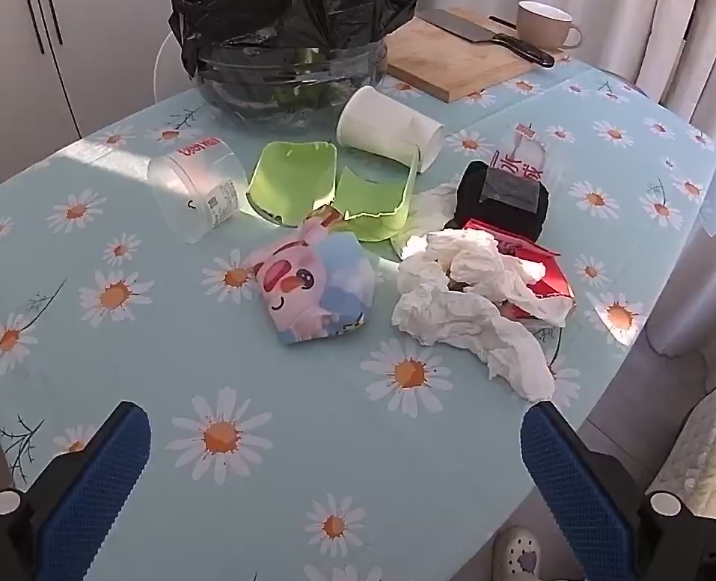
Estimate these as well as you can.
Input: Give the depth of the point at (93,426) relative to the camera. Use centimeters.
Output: Around 26.7 cm.
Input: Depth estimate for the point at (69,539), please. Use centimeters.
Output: I'd say 6.5 cm.
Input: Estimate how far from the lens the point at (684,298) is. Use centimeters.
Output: It's 105.5 cm away.
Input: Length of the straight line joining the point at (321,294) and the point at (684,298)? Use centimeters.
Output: Roughly 119.6 cm in a straight line.
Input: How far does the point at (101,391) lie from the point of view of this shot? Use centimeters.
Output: I'd say 28.4 cm.
